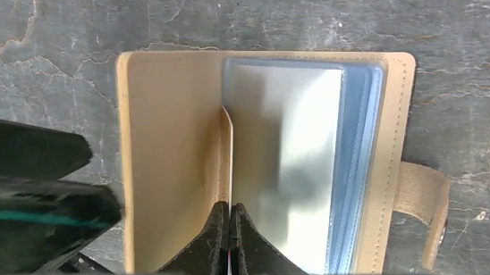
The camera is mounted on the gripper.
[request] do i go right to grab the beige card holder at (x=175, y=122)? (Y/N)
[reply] N.
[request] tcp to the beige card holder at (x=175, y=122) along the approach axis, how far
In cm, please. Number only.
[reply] 1.6
